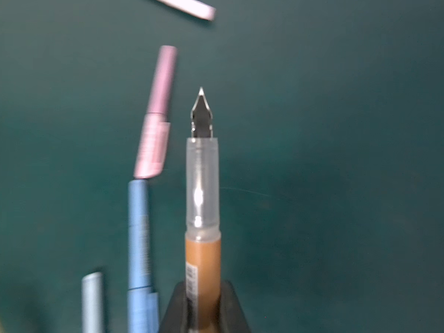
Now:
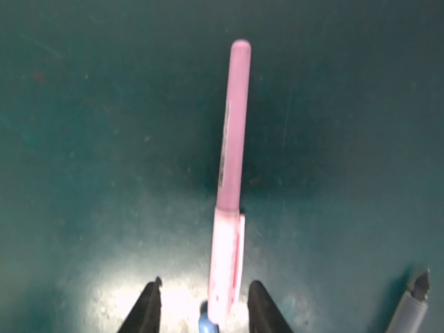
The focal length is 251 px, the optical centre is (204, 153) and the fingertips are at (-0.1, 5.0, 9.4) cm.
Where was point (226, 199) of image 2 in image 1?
[152, 107]
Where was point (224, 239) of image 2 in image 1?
[150, 129]
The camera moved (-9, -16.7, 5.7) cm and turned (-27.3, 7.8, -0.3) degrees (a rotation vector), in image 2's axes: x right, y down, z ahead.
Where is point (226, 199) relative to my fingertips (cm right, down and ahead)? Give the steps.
Same point in image 1: (152, 107)
Lens distortion: small
Corrected for the turn = (152, 107) rotated by (27.3, -7.8, 0.3) degrees = (97, -48)
Disparity in y = -48 - 199 = -247 px
Pixels from centre = -48 - 153 = -201 px
Depth = (focal length * move down - pixels from centre * move ahead) / disparity = (251 * (-16.7) - (-201) * 5.7) / (-247) = (-4191.7 - (-1145.7)) / (-247) = -3046 / (-247) = 12.3 cm
Right of the camera: about 1.1 cm
Down from the camera: about 2.1 cm
From the fingertips = (right, down, depth) - fingertips = (1.1, 2.1, 12.3) - (-0.1, 5.0, 9.4) = (1.2, -2.9, 2.9) cm
Between the fingers? no
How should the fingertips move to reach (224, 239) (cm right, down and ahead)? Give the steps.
Same point in image 1: (150, 129)
Lens distortion: small
Corrected for the turn = (150, 129) rotated by (27.3, -7.8, 0.3) degrees = (99, -14)
Disparity in y = -14 - 239 = -253 px
Pixels from centre = -14 - 153 = -167 px
Depth = (focal length * move down - pixels from centre * move ahead) / disparity = (251 * (-16.7) - (-167) * 5.7) / (-253) = (-4191.7 - (-951.9)) / (-253) = -3239.8 / (-253) = 12.8 cm
Right of the camera: about 1.0 cm
Down from the camera: about 4.1 cm
From the fingertips = (right, down, depth) - fingertips = (1.0, 4.1, 12.8) - (-0.1, 5.0, 9.4) = (1.1, -0.9, 3.4) cm
Between the fingers? no
